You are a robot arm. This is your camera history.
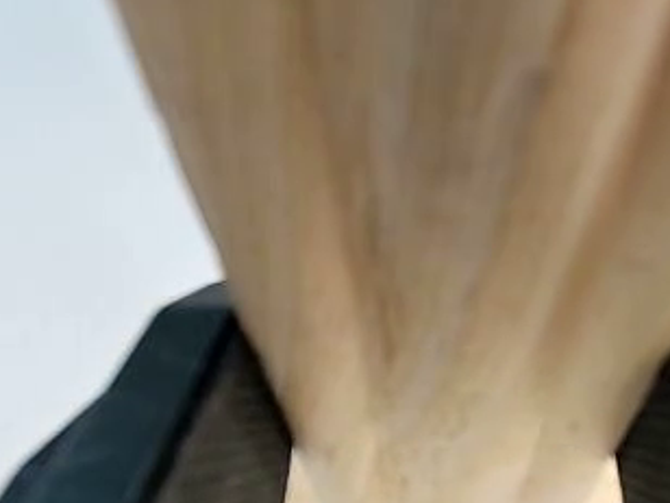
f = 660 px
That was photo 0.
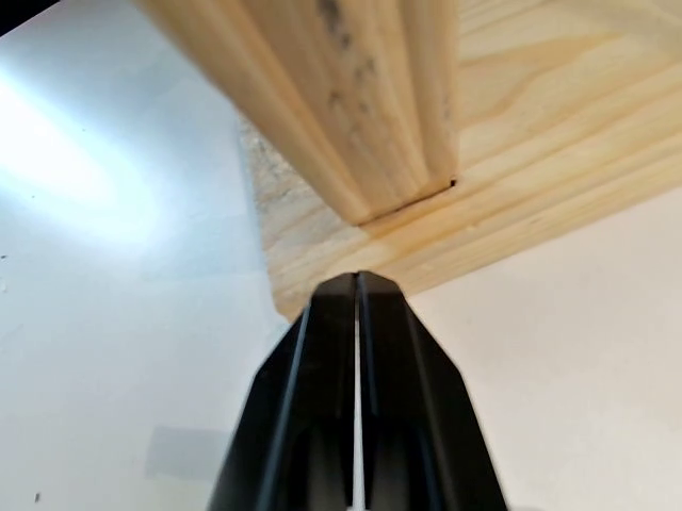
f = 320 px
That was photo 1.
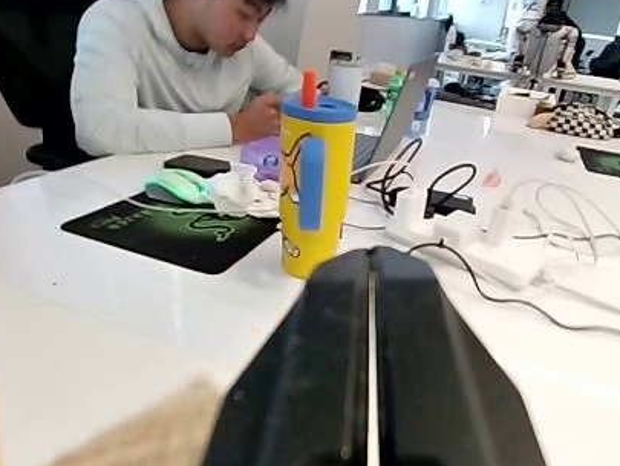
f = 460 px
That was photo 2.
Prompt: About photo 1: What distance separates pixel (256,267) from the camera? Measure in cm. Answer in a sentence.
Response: Along the camera's viewing axis, pixel (256,267) is 13.7 centimetres out.

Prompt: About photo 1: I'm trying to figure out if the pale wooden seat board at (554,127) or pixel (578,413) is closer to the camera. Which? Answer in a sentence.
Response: Comparing how far the pale wooden seat board at (554,127) and pixel (578,413) are from the camera, the nearer is pixel (578,413).

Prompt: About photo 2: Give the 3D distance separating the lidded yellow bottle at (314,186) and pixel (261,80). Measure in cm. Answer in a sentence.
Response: The direct distance between the lidded yellow bottle at (314,186) and pixel (261,80) works out to 94.4 centimetres.

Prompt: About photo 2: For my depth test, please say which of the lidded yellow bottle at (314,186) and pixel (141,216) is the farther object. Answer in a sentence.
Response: Between the lidded yellow bottle at (314,186) and pixel (141,216), the more distant from the lens is pixel (141,216).

